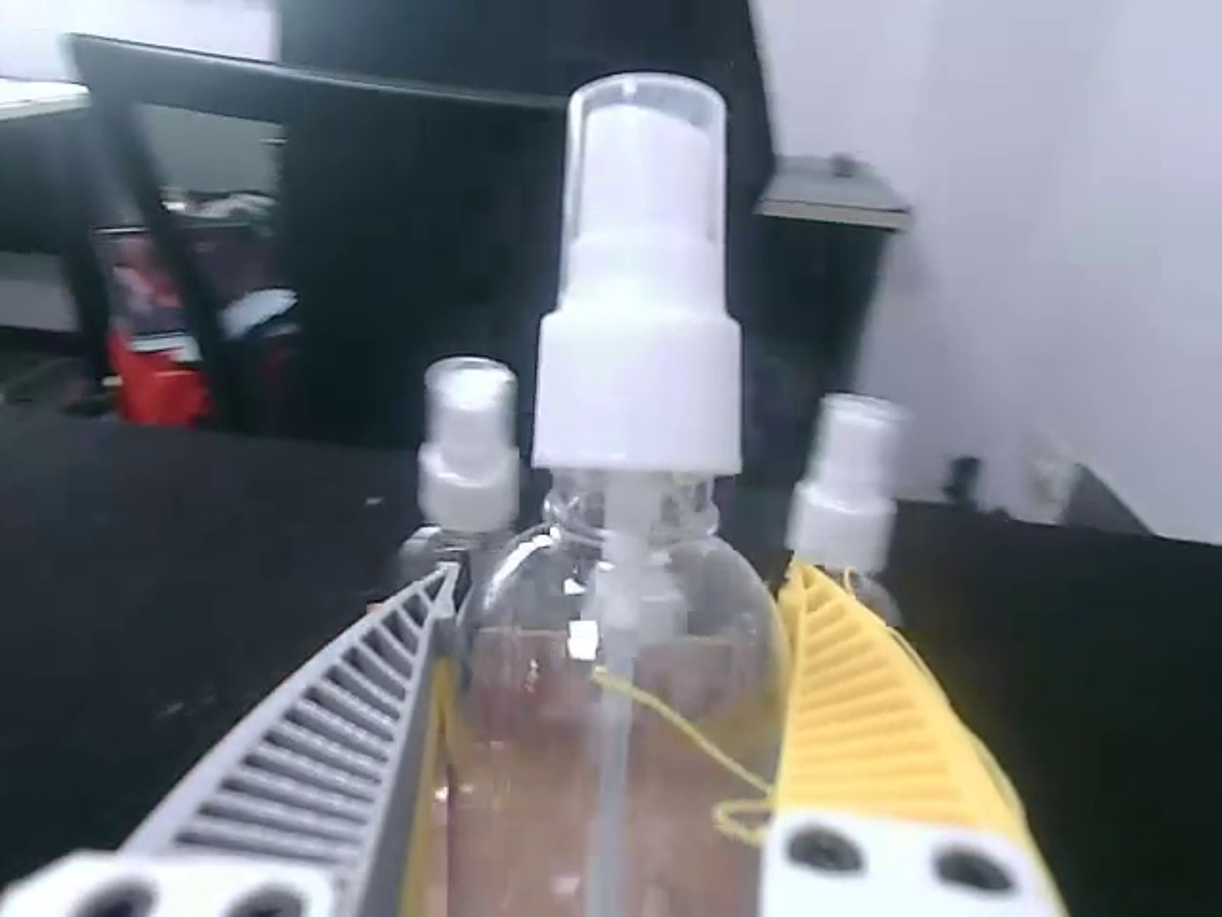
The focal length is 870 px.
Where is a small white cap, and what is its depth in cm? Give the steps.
Location: (468, 457)
Edges: (468, 358), (468, 532)
Size in pixels = 532 - 358 = 174 px
True size ≈ 4.7 cm
Depth = focal length · true size / size in pixels = 870 · 4.7 / 174 = 23.5 cm
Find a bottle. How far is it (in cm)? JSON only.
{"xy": [617, 610], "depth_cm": 10.3}
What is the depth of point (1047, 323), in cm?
157.6
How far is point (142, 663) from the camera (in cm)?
33.2
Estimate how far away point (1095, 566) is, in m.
0.506
